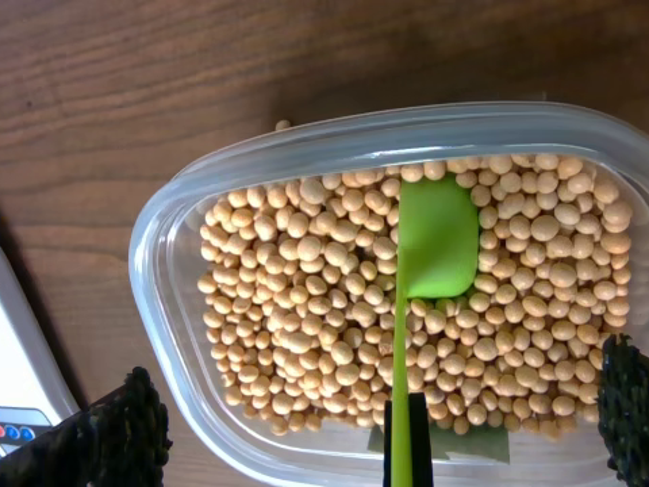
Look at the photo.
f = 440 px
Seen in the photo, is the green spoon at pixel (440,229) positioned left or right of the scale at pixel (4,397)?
right
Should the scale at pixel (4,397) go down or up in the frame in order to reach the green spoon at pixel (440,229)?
up
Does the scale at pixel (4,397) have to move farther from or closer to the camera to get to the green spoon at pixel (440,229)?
closer
